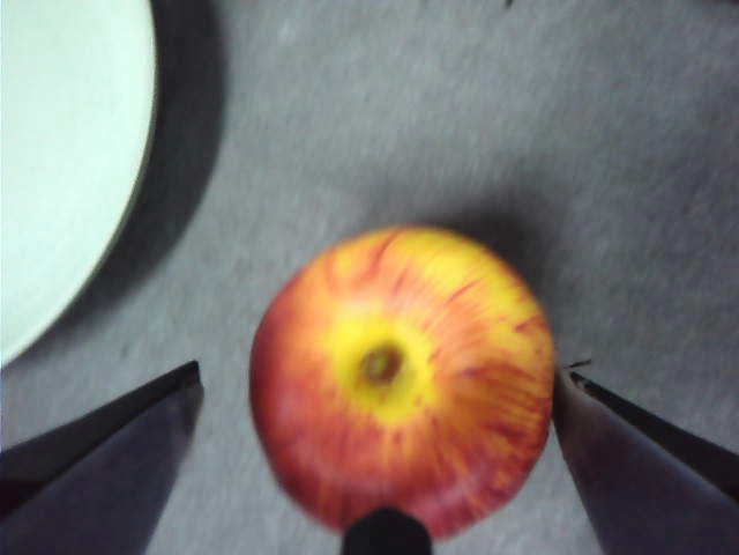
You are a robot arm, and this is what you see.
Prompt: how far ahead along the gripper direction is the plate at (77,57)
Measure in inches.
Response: About 3.2 inches.

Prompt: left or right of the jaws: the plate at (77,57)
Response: Left.

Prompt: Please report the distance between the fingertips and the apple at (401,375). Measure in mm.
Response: About 27 millimeters.

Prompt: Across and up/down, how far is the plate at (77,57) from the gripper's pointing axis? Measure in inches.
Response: 4.1 inches left and 3.1 inches up.

